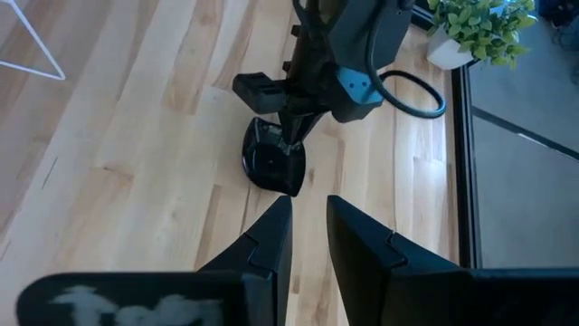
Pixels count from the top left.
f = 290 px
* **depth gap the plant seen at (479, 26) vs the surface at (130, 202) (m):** 0.141
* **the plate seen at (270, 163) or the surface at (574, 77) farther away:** surface at (574, 77)
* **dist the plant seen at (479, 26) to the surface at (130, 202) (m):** 0.561
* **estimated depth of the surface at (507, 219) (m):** 1.798
